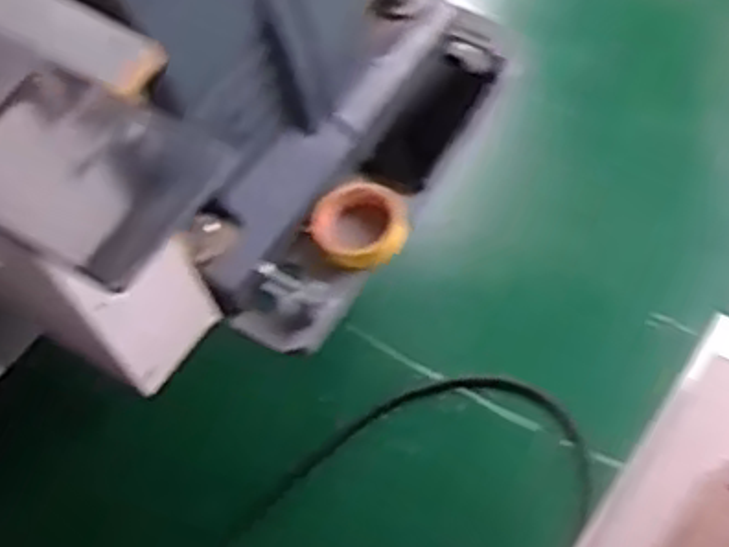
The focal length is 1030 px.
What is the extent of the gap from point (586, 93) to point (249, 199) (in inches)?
59.01

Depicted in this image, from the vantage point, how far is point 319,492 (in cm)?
169.3

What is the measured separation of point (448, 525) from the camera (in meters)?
1.639

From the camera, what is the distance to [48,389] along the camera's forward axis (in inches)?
65.19

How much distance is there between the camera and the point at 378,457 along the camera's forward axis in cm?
169.4

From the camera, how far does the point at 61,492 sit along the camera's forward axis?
1.663 m

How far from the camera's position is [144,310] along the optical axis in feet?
3.091

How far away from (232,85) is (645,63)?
155.0cm

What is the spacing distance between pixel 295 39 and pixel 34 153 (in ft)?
0.946

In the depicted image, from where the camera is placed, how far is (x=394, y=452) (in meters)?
1.693

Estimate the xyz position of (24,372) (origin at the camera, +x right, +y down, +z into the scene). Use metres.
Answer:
(-0.509, 0.158, 1.637)

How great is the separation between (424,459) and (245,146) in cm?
78.4

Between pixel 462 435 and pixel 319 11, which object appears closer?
pixel 319 11

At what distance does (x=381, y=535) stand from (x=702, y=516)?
82.9 cm

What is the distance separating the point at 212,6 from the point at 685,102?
161.7 cm

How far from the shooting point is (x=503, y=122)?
2.500 metres

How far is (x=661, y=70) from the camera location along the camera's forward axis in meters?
2.316

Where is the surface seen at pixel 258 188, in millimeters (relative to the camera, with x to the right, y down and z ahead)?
(-102, -82, 1081)

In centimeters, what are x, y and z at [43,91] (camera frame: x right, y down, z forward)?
(-25.0, -14.0, 87.8)
